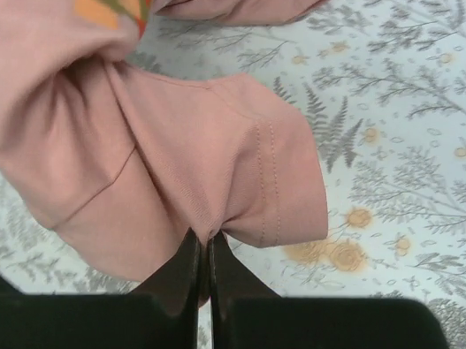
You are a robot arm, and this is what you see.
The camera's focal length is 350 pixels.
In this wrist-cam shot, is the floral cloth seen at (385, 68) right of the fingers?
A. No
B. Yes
B. Yes

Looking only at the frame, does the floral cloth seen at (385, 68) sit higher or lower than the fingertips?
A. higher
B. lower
A. higher

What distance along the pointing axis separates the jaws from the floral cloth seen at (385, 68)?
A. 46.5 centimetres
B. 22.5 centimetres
B. 22.5 centimetres

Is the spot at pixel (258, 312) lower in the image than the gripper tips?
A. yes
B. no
A. yes

